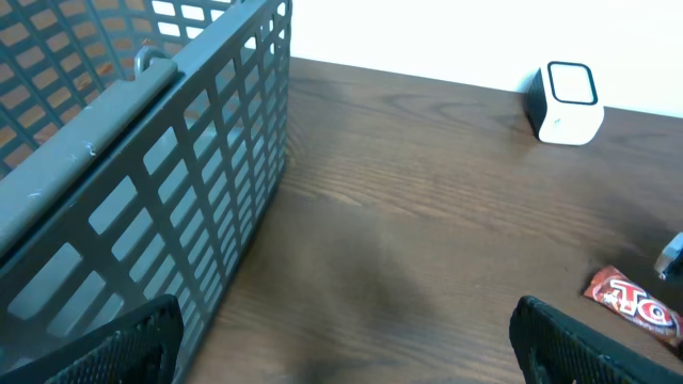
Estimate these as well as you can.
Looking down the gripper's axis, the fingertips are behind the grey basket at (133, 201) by 2.6 inches.
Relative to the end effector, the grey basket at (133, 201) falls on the left.
